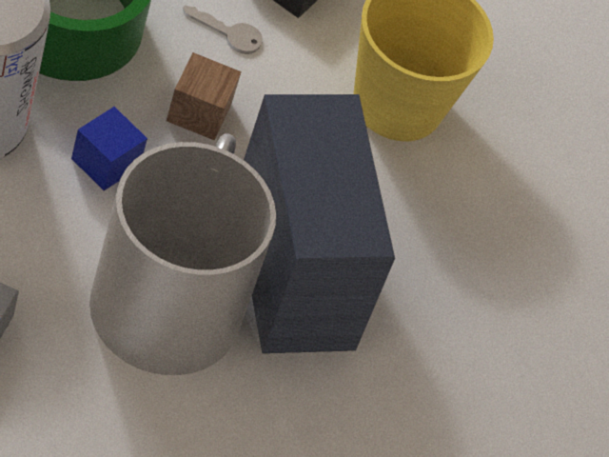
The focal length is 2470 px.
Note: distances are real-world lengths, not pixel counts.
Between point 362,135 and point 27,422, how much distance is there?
0.246 meters

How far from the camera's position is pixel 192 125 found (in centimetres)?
148.2

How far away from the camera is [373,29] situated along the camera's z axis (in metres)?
1.504

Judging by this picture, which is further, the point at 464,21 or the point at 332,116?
the point at 464,21

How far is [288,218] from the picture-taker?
1.343 meters

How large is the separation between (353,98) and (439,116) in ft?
0.369

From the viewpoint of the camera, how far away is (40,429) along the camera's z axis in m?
1.346

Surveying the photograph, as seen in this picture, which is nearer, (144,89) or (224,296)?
(224,296)

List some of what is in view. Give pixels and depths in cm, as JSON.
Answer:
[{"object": "block", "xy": [203, 96], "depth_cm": 146.3}]

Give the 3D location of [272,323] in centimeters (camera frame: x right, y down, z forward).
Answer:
(-1.8, 5.3, 138.0)

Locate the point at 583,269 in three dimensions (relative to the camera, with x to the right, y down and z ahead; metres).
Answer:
(0.169, 0.025, 1.489)

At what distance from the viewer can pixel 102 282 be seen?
53.63 inches

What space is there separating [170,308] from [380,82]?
0.225 m

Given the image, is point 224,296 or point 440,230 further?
point 440,230

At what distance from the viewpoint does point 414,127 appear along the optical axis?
1.501 meters

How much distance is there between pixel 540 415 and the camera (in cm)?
142.1

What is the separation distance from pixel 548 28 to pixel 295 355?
1.050 feet

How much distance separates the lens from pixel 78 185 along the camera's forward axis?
1.446 m
